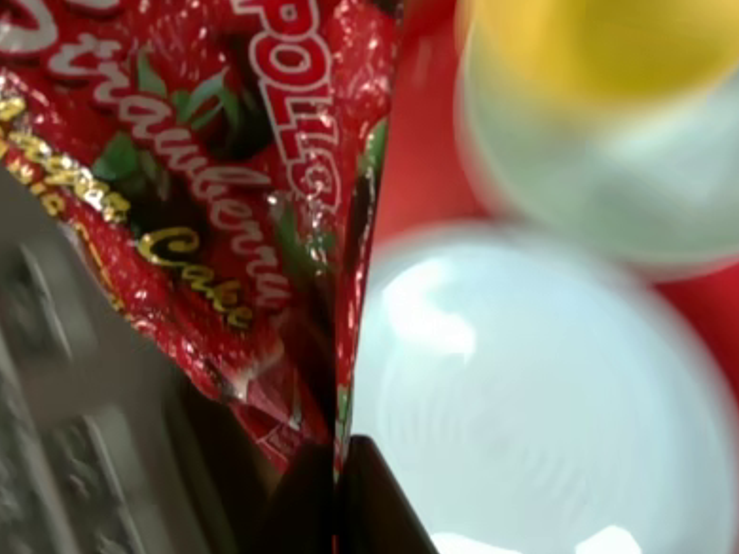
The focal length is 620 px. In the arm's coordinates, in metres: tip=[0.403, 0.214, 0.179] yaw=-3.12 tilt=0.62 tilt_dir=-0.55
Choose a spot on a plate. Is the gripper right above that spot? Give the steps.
Plate: pixel (542, 406)
Spot straight below the gripper: (568, 284)
Offset right in the image: about -0.008 m
Offset up in the image: about -0.054 m
Image right, in the arm's axes = (cos(yaw), sin(yaw)) = (cos(-3.12), sin(-3.12)) = (-1.000, -0.022)
Image up, in the arm's axes = (-sin(yaw), cos(yaw)) = (0.022, -1.000)
Move = offset right * image right + offset up * image up = -0.008 * (-1.000, -0.022) + (-0.054) * (0.022, -1.000) = (0.007, 0.054) m
New position = tip + move = (0.403, 0.214) + (0.007, 0.054) = (0.410, 0.268) m
Distance to move = sqrt(0.007^2 + 0.054^2) = 0.054 m
Lined up (within 0.02 m)? 0.054 >= 0.02, so no
